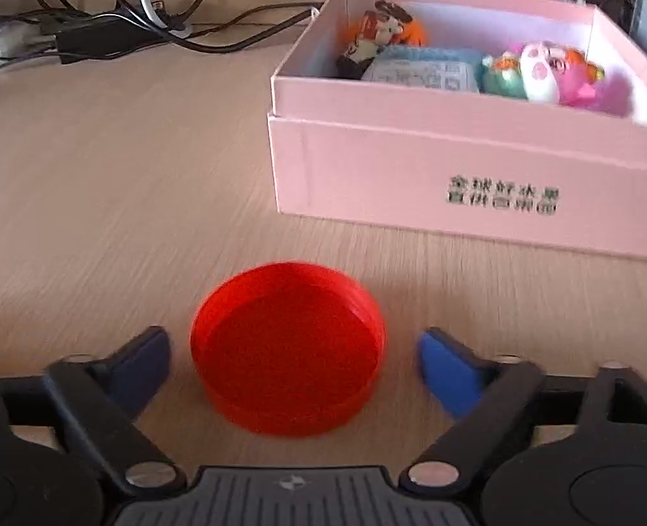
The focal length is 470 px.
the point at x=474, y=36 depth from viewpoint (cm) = 30.5
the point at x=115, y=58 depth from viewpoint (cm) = 37.1
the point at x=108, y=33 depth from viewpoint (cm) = 36.9
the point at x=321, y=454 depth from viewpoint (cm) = 13.8
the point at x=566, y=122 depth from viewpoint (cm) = 15.8
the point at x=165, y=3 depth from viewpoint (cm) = 41.8
